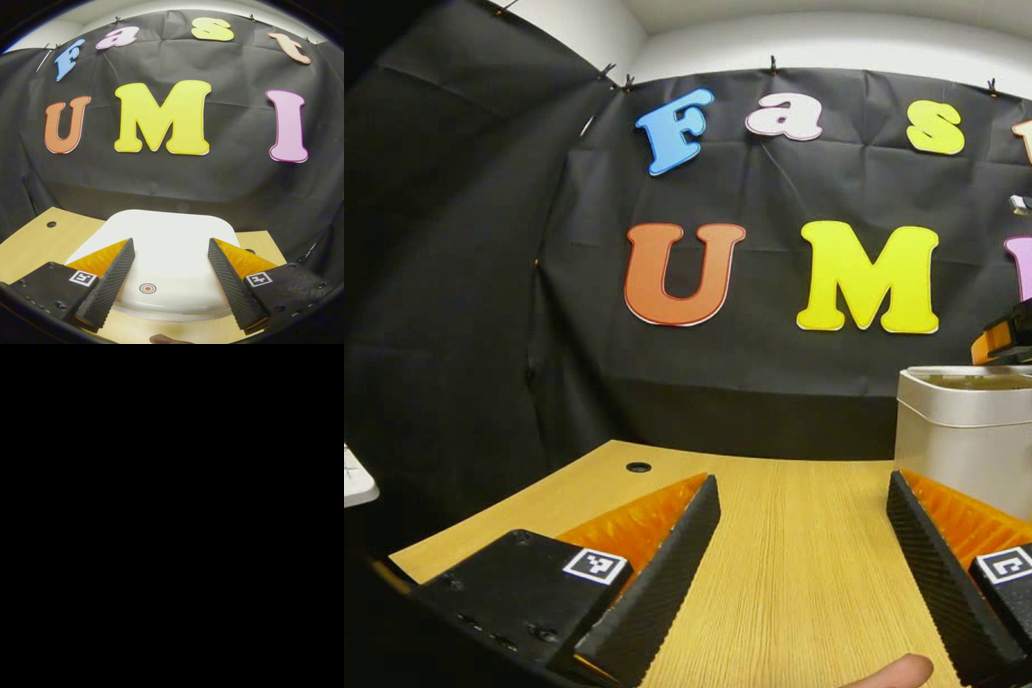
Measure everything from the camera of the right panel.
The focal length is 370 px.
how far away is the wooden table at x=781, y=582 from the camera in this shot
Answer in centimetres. That's 31.7 cm.
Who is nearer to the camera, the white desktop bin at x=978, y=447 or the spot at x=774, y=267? The white desktop bin at x=978, y=447.
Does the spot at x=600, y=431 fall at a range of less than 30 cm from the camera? Nope.
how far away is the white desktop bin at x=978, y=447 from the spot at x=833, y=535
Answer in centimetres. Estimated: 25.5 cm.
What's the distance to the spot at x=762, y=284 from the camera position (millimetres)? It's 785 mm away.
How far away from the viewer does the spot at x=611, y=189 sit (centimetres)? Approximately 87.0 cm.
